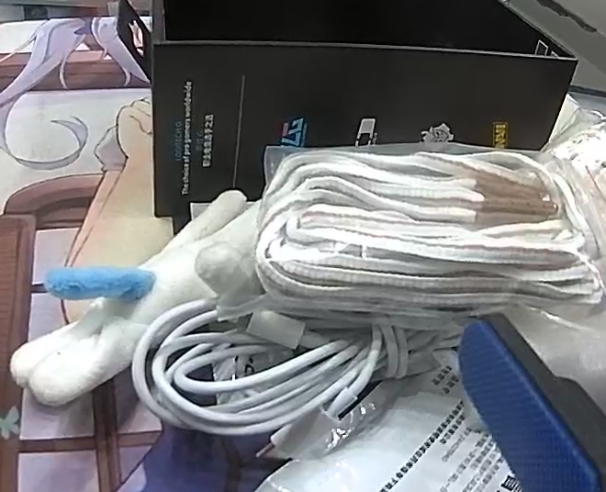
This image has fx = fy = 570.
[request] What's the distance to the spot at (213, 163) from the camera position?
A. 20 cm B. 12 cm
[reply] A
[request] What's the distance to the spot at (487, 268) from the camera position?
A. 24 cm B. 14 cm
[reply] B
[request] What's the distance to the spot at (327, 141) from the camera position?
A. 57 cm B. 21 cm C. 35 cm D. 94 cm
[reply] B
